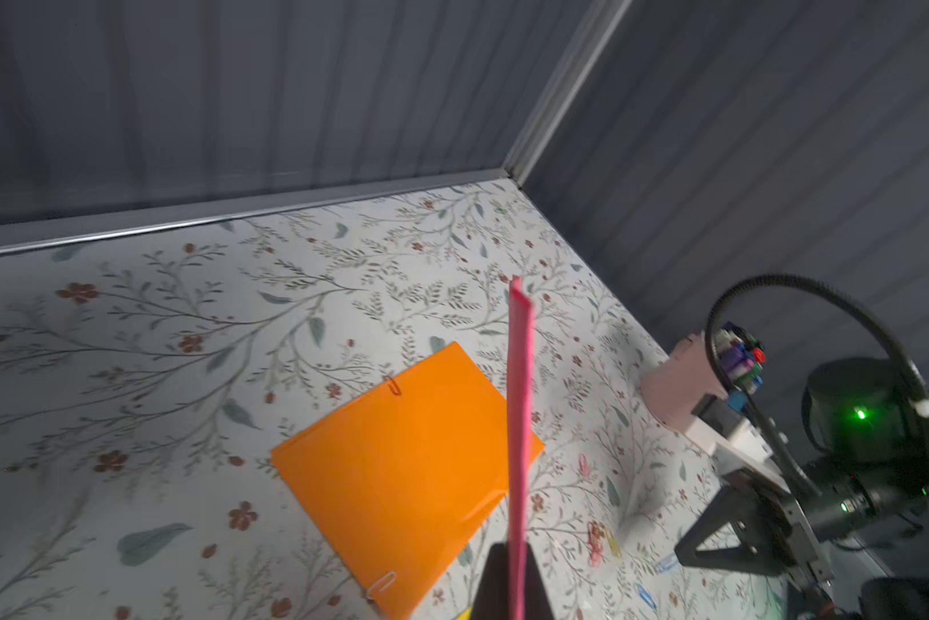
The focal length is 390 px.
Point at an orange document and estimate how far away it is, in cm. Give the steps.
Location: (397, 470)
Endpoints: (362, 395), (468, 542)
Size in pixels = √((468 − 362)² + (542 − 395)²) = 181 px
True size ≈ 15.1 cm
Depth = focal length × true size ÷ size in pixels = 390 × 15.1 ÷ 181 = 32.5 cm
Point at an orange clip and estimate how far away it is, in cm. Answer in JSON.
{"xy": [394, 385], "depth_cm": 36.9}
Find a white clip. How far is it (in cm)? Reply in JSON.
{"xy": [383, 585], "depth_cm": 27.6}
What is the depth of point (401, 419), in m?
0.354
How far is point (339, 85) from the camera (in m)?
0.406
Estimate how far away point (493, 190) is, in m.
0.672
